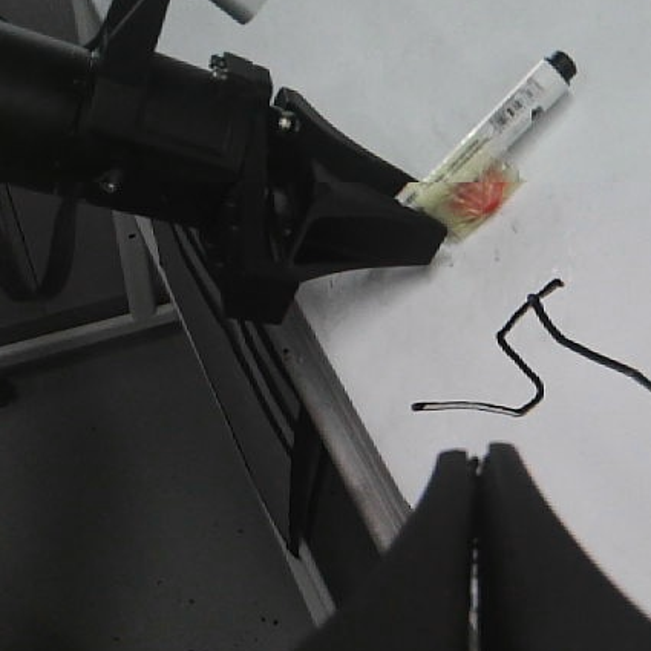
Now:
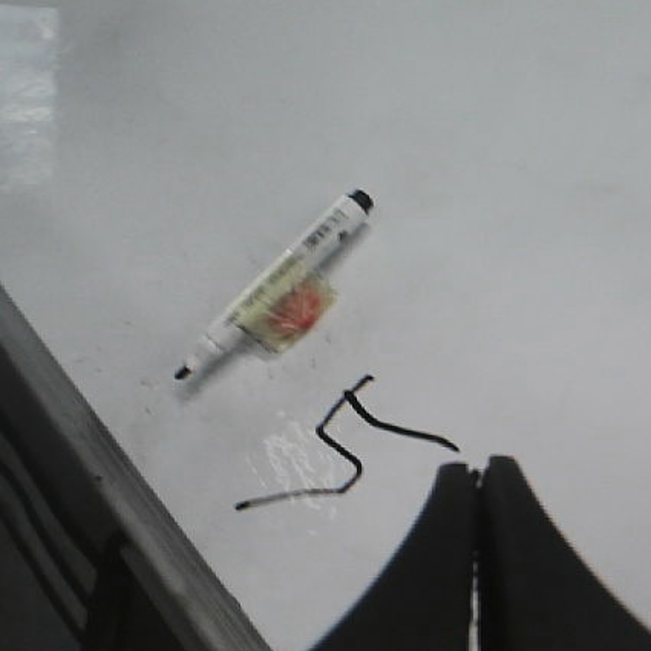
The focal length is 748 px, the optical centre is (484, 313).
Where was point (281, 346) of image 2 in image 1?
[462, 231]
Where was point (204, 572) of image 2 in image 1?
[380, 467]
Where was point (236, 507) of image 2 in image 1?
[413, 407]
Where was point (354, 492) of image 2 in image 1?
[533, 416]
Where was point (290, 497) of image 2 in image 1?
[466, 407]
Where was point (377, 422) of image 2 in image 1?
[563, 338]
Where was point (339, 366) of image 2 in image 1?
[525, 263]
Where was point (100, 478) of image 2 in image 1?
[287, 351]
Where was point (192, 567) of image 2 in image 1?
[369, 460]
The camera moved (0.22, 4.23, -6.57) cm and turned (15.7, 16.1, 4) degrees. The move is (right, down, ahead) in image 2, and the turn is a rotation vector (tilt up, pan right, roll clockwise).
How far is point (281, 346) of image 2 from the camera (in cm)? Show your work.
Same point in image 1: (462, 231)
Lens distortion: small
Without the rotation = (462, 231) rotated by (-15.7, -16.1, -4) degrees = (243, 449)
Parallax in y = 449 - 346 = 103 px
Pixels from centre = 449 - 313 = 136 px
Depth = (focal length * move down - pixels from centre * move ahead) / parallax = (748 * 4.23 - 136 * (-6.57)) / 103 = (3164.04 - (-893.52)) / 103 = 4057.56 / 103 = 39.4 cm
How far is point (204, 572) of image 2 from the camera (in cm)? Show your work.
Same point in image 1: (380, 467)
Lens distortion: small
Without the rotation = (380, 467) rotated by (-15.7, -16.1, -4) degrees = (146, 743)
Parallax in y = 743 - 572 = 171 px
Pixels from centre = 743 - 313 = 430 px
Depth = (focal length * move down - pixels from centre * move ahead) / parallax = (748 * 4.23 - 430 * (-6.57)) / 171 = (3164.04 - (-2825.1)) / 171 = 5989.14 / 171 = 35.0 cm
